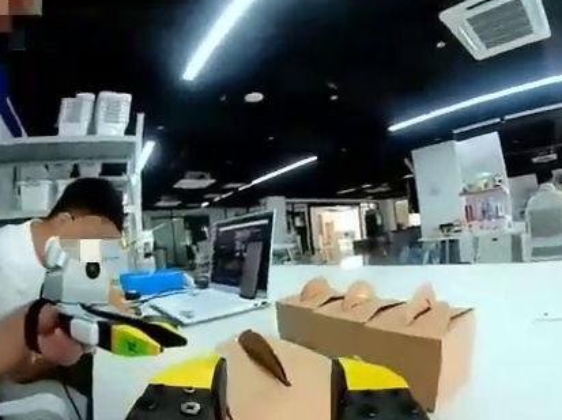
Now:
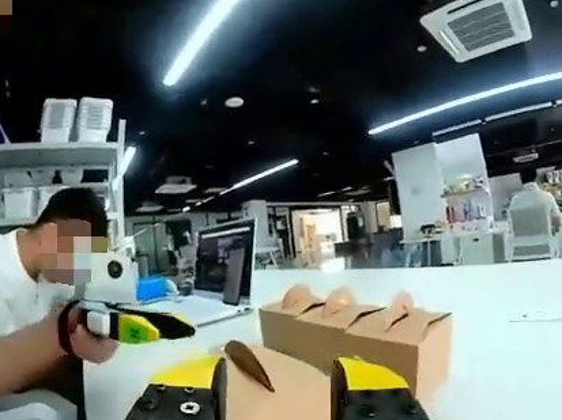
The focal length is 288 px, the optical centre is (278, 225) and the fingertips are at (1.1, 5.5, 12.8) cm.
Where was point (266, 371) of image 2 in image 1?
[282, 364]
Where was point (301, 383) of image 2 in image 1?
[320, 377]
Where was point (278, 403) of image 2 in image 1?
[293, 397]
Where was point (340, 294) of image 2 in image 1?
[360, 287]
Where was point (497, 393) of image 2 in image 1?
[518, 393]
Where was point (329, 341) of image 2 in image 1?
[349, 335]
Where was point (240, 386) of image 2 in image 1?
[255, 380]
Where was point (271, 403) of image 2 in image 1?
[286, 397]
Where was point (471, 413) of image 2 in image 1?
[490, 413]
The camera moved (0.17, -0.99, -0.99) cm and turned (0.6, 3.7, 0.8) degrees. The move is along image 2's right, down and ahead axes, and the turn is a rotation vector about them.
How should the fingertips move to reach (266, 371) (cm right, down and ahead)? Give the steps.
In image 1: (282, 364)
Lens distortion: too large to triangulate
Depth by eye ≈ 19.3 cm
Right of the camera ≈ -0.9 cm
Down from the camera ≈ 10.8 cm
From the fingertips = (right, down, depth) − fingertips = (-0.9, 10.8, 19.3) − (1.1, 5.5, 12.8) = (-2.0, 5.3, 6.5) cm
Would the fingertips close on that exact spot? no
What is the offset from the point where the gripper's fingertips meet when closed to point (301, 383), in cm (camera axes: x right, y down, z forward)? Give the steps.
In image 1: (320, 377)
Lens distortion: too large to triangulate
Depth by eye ≈ 19.0 cm
Right of the camera ≈ 1.7 cm
Down from the camera ≈ 11.8 cm
From the fingertips = (right, down, depth) − fingertips = (1.7, 11.8, 19.0) − (1.1, 5.5, 12.8) = (0.6, 6.3, 6.2) cm
Would the fingertips close on that exact spot? no
